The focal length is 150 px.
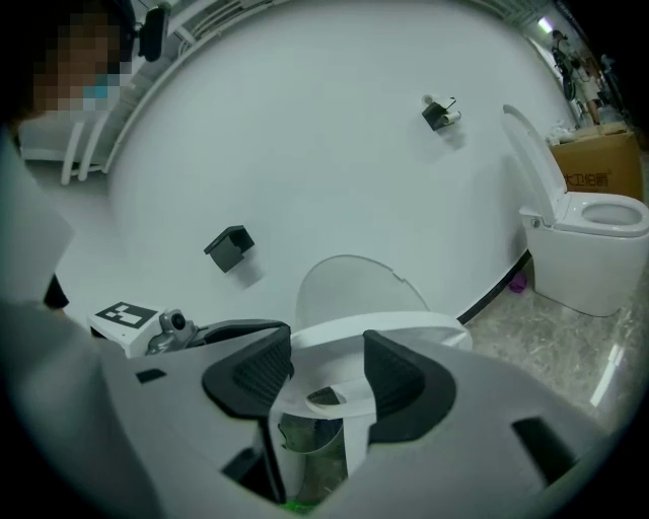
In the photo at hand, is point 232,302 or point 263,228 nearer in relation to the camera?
point 263,228

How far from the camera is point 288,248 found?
24.86 inches

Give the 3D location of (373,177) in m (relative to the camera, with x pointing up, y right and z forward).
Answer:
(0.307, 0.189, 0.562)

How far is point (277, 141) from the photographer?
0.540 meters

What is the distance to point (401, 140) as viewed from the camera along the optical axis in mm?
522

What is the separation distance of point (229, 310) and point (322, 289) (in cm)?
65.2

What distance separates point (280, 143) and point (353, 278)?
610 millimetres

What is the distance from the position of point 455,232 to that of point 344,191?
0.559 meters

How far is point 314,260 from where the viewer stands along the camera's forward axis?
0.637m

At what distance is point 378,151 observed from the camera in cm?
53.8

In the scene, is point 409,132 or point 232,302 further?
point 232,302

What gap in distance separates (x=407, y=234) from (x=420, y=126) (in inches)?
20.04

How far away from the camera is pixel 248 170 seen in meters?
0.568

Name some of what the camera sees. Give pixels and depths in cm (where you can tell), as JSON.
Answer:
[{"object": "lid", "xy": [355, 288], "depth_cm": 35.8}, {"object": "seat", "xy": [377, 328]}]

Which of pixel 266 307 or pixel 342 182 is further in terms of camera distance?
pixel 266 307

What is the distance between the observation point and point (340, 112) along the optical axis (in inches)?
19.91

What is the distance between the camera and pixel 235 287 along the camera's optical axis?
0.678 metres

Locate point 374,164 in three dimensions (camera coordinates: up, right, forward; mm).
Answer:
(362, 194, 551)
